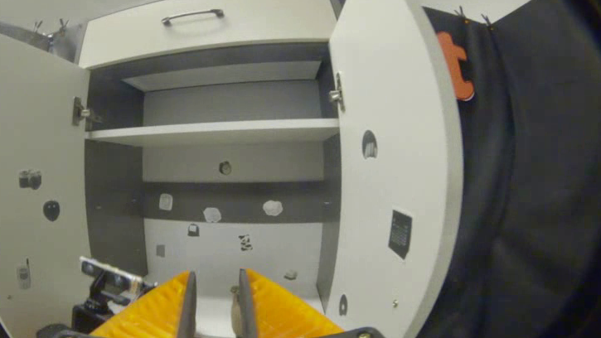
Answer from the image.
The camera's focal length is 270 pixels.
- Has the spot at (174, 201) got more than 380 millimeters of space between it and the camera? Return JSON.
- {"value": true}
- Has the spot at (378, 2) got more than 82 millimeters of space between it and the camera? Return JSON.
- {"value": true}
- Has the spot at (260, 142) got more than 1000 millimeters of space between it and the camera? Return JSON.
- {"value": false}
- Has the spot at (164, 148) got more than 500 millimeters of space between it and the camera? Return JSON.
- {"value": true}
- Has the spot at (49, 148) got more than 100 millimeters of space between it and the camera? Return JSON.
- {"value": true}
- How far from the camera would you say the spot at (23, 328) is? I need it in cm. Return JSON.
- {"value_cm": 15.5}
